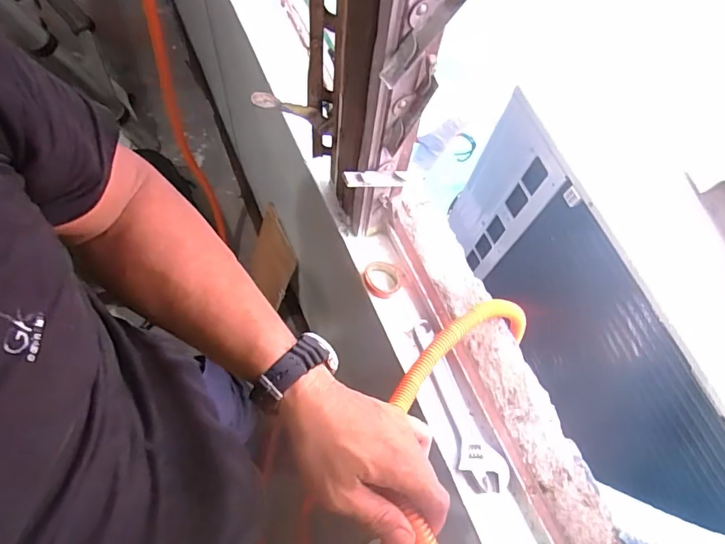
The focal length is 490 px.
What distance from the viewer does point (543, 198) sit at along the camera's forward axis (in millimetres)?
786

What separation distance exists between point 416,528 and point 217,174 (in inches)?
60.57

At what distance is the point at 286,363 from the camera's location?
364mm

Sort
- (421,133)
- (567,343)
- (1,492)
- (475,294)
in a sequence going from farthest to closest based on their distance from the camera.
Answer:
(421,133), (567,343), (475,294), (1,492)

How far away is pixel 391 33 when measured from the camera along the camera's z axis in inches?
13.34

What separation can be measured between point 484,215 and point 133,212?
2.500 feet

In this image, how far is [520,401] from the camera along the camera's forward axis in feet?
1.84

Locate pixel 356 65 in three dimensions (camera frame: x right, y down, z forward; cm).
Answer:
(-0.4, -17.4, 41.3)

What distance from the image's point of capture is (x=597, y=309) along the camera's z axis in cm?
81.3

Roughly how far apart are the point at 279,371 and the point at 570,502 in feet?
1.24

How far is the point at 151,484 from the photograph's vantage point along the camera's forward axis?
322 millimetres

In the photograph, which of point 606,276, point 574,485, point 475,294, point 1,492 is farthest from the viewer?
point 606,276

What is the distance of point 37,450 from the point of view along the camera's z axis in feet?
0.74

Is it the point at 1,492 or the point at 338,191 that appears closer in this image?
the point at 1,492

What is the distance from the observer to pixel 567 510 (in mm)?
516

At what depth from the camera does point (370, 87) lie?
400mm

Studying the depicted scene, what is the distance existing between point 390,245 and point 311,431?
0.31 meters

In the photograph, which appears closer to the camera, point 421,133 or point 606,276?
point 606,276

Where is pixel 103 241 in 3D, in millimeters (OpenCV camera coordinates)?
(-198, -23, 380)

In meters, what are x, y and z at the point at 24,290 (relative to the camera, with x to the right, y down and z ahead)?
(-0.145, 0.008, 0.215)

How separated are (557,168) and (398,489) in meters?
0.57

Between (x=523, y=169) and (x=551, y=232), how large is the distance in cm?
11.8
